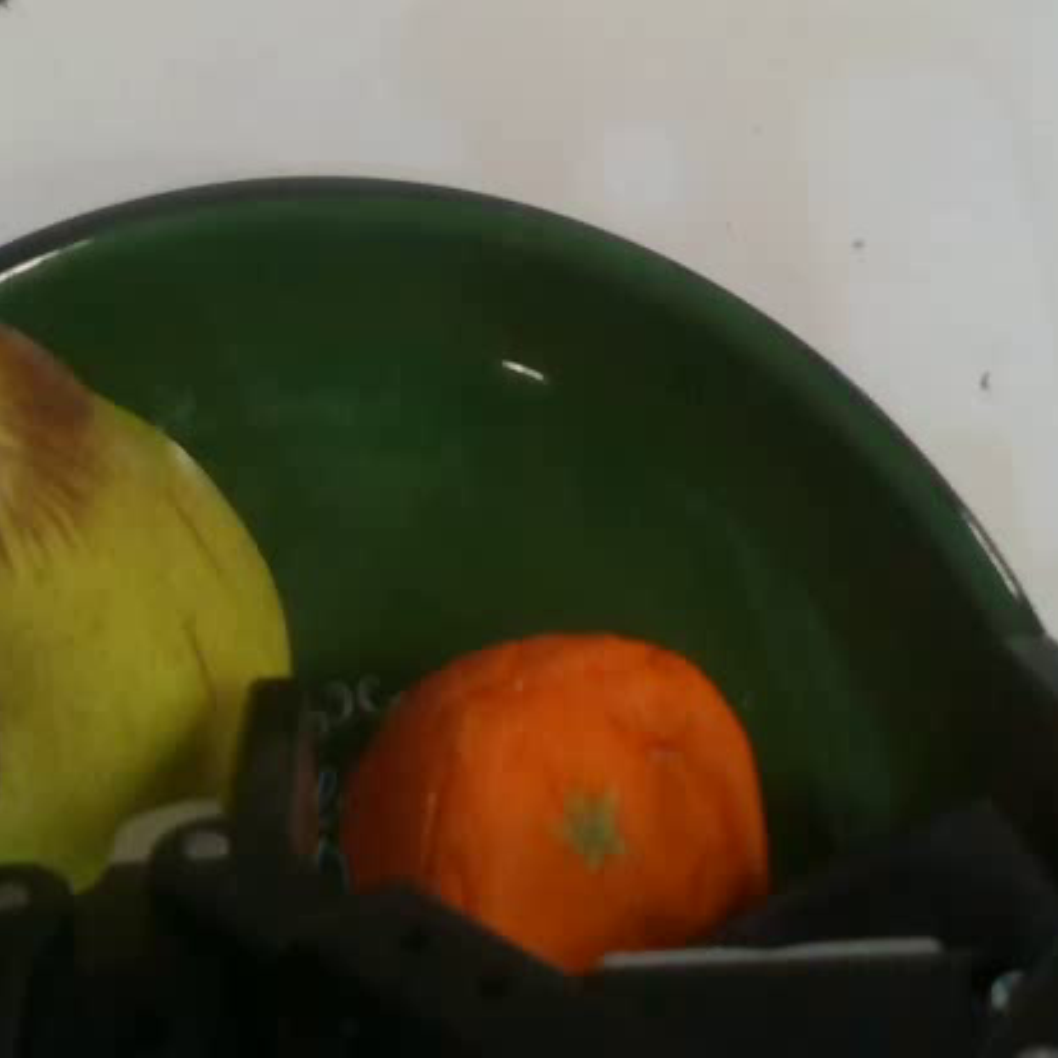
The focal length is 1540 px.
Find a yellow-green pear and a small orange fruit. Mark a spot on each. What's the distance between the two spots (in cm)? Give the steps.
Yellow-green pear: pixel (3, 625), depth ≈ 16.9 cm
Small orange fruit: pixel (562, 796), depth ≈ 20.1 cm
Difference in the image plane ≈ 7.0 cm
Depth difference = 20.1 − 16.9 = 3.2 cm
Distance = √(difference in the image plane² + depth difference²) = √(7.0² + 3.2²) = 7.7 cm
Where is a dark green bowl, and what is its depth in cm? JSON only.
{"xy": [666, 421], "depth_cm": 27.1}
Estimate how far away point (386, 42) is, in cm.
31.0
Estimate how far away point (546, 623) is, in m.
0.262
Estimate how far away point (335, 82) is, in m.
0.304
